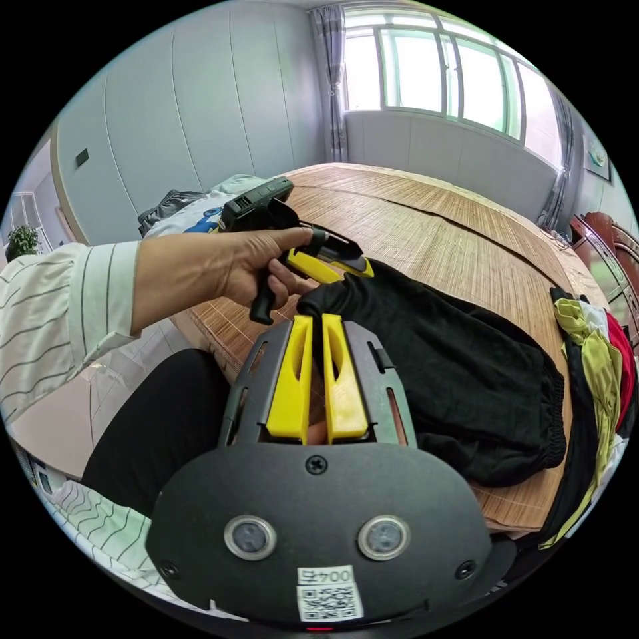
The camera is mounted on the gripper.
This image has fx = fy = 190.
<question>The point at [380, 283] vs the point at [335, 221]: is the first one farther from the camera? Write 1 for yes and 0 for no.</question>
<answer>0</answer>
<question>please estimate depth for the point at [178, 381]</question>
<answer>about 0.268m</answer>
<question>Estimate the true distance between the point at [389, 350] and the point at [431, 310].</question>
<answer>about 0.118m</answer>
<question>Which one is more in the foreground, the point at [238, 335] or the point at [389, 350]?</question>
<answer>the point at [389, 350]</answer>
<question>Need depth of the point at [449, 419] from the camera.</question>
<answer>about 0.179m</answer>
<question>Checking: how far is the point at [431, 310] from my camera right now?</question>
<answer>about 0.294m</answer>
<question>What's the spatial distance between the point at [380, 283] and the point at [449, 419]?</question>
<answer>about 0.254m</answer>
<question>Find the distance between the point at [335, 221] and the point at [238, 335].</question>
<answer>about 0.496m</answer>
